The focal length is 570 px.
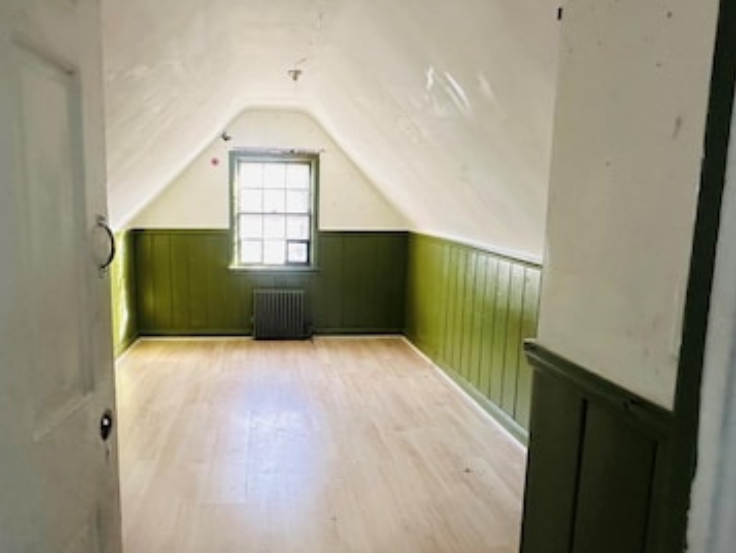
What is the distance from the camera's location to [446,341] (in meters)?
4.57

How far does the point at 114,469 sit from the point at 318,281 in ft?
14.7

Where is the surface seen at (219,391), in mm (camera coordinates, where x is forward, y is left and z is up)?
(3928, 1068, -817)

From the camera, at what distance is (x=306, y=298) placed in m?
5.52

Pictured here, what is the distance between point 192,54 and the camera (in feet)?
8.34

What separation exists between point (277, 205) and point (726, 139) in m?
5.22

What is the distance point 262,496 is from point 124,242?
320 cm

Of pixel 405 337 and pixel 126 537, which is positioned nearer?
pixel 126 537

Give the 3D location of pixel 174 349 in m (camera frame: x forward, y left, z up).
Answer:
(4.97, 1.77, -0.67)

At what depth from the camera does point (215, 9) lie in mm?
2341

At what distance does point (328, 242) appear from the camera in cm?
555

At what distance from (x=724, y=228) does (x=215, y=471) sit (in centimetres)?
271

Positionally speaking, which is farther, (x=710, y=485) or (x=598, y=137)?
(x=598, y=137)

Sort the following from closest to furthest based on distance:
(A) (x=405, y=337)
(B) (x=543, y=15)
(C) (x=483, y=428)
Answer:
1. (B) (x=543, y=15)
2. (C) (x=483, y=428)
3. (A) (x=405, y=337)

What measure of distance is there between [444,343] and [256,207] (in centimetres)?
223

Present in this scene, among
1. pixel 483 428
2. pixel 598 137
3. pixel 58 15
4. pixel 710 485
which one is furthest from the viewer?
pixel 483 428

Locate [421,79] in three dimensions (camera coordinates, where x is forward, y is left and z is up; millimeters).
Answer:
(2520, -218, 852)

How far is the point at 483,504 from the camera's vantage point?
8.51 ft

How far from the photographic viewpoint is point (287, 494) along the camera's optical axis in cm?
257

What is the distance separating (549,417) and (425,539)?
1363 millimetres

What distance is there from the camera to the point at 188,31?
2.26 metres

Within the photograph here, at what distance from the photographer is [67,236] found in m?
0.86
